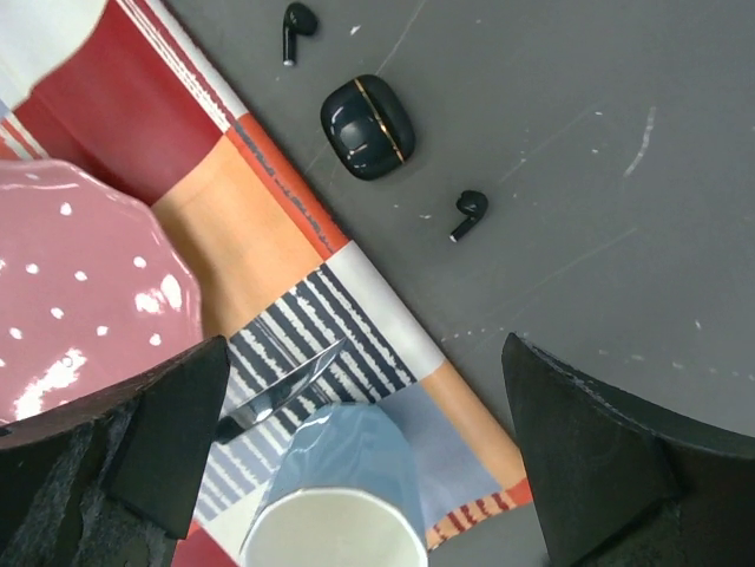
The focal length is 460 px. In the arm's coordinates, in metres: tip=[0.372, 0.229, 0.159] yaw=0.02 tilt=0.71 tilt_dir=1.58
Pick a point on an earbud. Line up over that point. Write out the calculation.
Earbud: pixel (473, 203)
Where the gripper would land: (366, 286)
Error right in the image ≈ 0.062 m
Error up in the image ≈ 0.049 m
Image right, in the arm's axes = (cos(yaw), sin(yaw)) = (cos(0.02), sin(0.02)) = (1.000, 0.020)
Image up, in the arm's axes = (-sin(yaw), cos(yaw)) = (-0.020, 1.000)
Move = error right × image right + error up × image up = 0.062 × (1.000, 0.020) + 0.049 × (-0.020, 1.000) = (0.061, 0.050) m
Target = tip + move = (0.372, 0.229) + (0.061, 0.050) = (0.433, 0.279) m
Distance to move = √(0.061² + 0.050²) = 0.079 m
Already lined up (within 0.02 m)? 0.079 ≥ 0.02, so no
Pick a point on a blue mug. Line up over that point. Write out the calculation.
Blue mug: pixel (339, 507)
Where the gripper would land: (366, 286)
Error right in the image ≈ -0.012 m
Error up in the image ≈ -0.079 m
Image right, in the arm's axes = (cos(yaw), sin(yaw)) = (cos(0.02), sin(0.02)) = (1.000, 0.020)
Image up, in the arm's axes = (-sin(yaw), cos(yaw)) = (-0.020, 1.000)
Move = error right × image right + error up × image up = -0.012 × (1.000, 0.020) + (-0.079) × (-0.020, 1.000) = (-0.010, -0.079) m
Target = tip + move = (0.372, 0.229) + (-0.010, -0.079) = (0.362, 0.150) m
Distance to move = √((-0.010)² + (-0.079)²) = 0.080 m
Already lined up (within 0.02 m)? 0.080 ≥ 0.02, so no
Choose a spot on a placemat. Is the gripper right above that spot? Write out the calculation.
Placemat: pixel (109, 91)
Where the gripper would land: (366, 286)
Error right in the image ≈ -0.150 m
Error up in the image ≈ 0.112 m
Image right, in the arm's axes = (cos(yaw), sin(yaw)) = (cos(0.02), sin(0.02)) = (1.000, 0.020)
Image up, in the arm's axes = (-sin(yaw), cos(yaw)) = (-0.020, 1.000)
Move = error right × image right + error up × image up = -0.150 × (1.000, 0.020) + 0.112 × (-0.020, 1.000) = (-0.152, 0.109) m
Target = tip + move = (0.372, 0.229) + (-0.152, 0.109) = (0.220, 0.338) m
Distance to move = √((-0.152)² + 0.109²) = 0.187 m
Lined up (within 0.02 m)? 0.187 ≥ 0.02, so no
